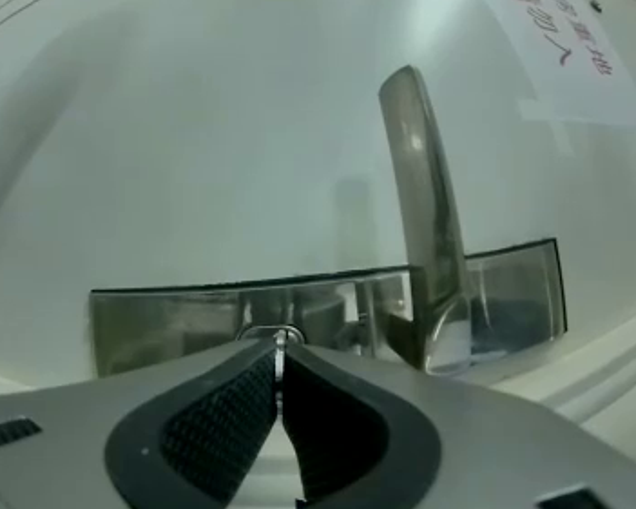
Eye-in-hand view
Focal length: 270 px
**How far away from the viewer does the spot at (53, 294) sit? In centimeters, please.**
Measured from the camera, the spot at (53, 294) is 15.8cm away.

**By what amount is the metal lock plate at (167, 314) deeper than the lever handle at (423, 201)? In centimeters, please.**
Measured from the camera, the metal lock plate at (167, 314) sits behind the lever handle at (423, 201) by 5.2cm.

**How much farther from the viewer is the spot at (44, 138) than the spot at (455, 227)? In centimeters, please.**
Along the depth axis, the spot at (44, 138) lies beyond the spot at (455, 227) by 6.3cm.

